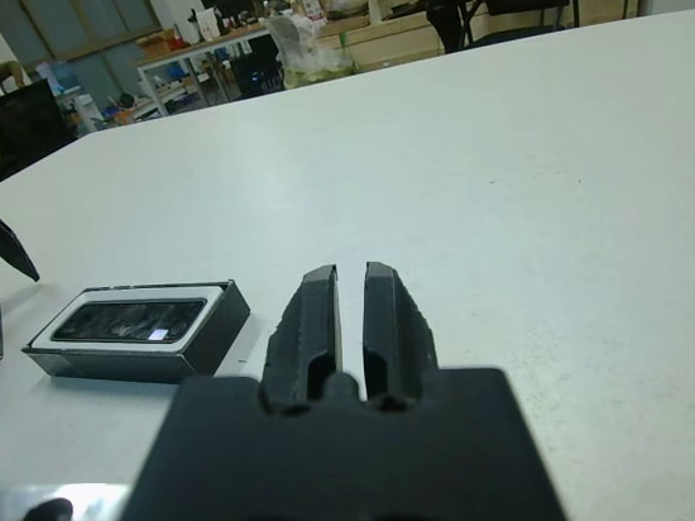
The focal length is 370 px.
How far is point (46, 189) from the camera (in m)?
0.540
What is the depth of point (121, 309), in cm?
19.8
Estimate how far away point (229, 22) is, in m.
3.189
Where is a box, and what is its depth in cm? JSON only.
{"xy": [196, 353], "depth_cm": 16.6}
